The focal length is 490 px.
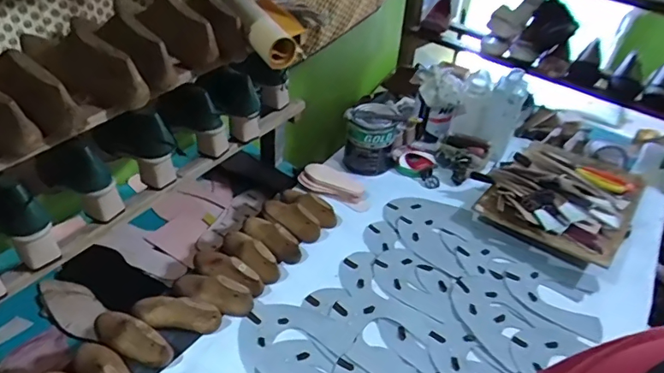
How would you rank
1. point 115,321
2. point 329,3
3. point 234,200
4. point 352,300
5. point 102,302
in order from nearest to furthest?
point 115,321, point 352,300, point 102,302, point 234,200, point 329,3

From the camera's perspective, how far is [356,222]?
967 mm

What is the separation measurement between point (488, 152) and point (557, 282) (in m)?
0.364

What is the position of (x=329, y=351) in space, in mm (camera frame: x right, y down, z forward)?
(-5, 253, 746)

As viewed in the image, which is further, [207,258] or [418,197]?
[418,197]

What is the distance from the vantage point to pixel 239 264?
79.6cm

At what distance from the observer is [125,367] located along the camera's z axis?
2.234 feet

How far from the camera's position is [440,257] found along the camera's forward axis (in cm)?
91.1

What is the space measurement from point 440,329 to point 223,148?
51.6 cm

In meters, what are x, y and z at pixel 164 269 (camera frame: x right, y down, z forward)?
(-0.346, 0.173, 1.005)

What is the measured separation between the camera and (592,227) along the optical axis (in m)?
0.915

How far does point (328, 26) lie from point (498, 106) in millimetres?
854

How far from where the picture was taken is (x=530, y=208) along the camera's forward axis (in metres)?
0.935

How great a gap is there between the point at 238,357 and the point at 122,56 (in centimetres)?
45.7

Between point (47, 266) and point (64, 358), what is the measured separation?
263mm

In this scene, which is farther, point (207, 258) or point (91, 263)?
point (91, 263)

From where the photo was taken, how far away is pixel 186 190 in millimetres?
1206

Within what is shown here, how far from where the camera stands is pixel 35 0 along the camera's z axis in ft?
2.889

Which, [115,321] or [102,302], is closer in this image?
[115,321]

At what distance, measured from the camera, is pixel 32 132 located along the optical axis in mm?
585

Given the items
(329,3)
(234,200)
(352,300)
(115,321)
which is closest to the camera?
(115,321)

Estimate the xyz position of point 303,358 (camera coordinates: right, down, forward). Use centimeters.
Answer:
(-4.3, 25.9, 73.3)

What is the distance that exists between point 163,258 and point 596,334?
2.755ft
